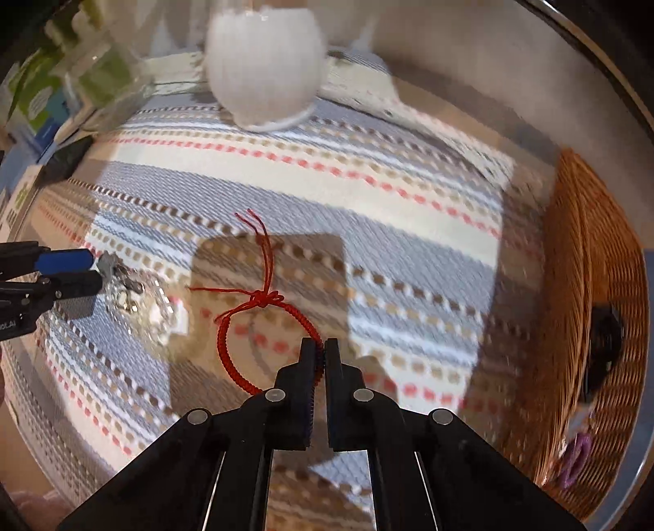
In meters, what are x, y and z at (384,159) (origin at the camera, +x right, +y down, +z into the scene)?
(0.047, -0.090, 0.172)

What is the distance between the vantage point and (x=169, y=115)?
7.94 inches

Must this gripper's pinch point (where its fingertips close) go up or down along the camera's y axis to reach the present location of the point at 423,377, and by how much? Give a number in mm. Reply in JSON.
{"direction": "down", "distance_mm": 19}

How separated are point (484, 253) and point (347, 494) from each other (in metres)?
0.179

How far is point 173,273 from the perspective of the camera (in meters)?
0.145

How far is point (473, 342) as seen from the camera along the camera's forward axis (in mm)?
132

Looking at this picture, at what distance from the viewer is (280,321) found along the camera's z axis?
0.448 feet

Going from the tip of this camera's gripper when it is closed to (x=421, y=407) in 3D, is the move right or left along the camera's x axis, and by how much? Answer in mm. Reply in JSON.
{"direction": "right", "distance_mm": 55}

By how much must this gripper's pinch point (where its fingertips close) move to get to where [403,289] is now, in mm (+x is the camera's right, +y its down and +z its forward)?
(47, -30, 13)

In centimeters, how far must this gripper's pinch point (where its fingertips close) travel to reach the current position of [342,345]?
1.0

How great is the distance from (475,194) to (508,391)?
0.486 ft

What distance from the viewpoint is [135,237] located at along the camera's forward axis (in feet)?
0.504

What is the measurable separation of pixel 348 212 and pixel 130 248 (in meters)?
0.164

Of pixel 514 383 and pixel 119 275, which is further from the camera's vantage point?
pixel 119 275

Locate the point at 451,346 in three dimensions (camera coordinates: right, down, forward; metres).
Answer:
(0.077, 0.040, 0.131)

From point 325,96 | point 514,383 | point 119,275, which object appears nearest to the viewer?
point 514,383

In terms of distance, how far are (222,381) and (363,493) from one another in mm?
105

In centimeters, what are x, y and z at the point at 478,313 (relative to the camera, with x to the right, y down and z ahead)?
(10.0, 2.2, 13.7)

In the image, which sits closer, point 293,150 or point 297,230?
point 297,230

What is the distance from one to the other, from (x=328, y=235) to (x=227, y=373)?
0.330 feet

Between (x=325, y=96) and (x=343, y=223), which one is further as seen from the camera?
(x=325, y=96)

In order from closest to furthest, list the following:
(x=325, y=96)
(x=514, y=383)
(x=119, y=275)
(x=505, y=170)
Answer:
(x=514, y=383)
(x=119, y=275)
(x=505, y=170)
(x=325, y=96)

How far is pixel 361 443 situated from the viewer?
2.58 inches

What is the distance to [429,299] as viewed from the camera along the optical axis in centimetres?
14.0

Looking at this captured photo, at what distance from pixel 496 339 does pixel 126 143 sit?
396 mm

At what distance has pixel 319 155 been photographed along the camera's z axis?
173 millimetres

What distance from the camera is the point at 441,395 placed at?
12.3cm
